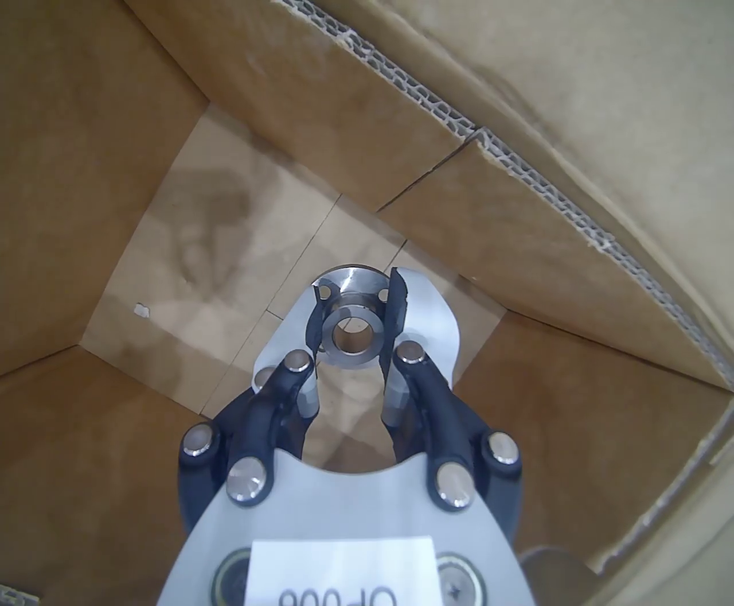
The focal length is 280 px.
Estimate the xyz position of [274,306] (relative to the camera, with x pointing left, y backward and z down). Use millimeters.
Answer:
(64, -225, 10)

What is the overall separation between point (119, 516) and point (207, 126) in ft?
0.834

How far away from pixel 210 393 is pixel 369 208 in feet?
0.659

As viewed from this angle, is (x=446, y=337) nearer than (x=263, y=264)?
Yes

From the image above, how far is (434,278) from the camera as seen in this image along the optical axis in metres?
0.228

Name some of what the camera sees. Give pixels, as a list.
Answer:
- metal flange [350, 280]

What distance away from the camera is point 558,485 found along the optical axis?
0.134 m

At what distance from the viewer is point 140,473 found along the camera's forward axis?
0.556ft

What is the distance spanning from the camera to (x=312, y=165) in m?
0.187

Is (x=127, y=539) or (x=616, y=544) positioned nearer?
(x=616, y=544)

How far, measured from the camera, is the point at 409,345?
0.088 metres

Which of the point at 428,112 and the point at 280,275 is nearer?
the point at 428,112

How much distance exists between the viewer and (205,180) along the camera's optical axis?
0.204m

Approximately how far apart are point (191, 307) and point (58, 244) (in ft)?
0.296

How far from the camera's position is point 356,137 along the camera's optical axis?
4.15 inches

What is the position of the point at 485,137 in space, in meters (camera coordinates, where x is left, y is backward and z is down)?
(-0.034, -0.067, -0.040)

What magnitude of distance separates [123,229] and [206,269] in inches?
2.42

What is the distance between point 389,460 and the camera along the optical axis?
255mm
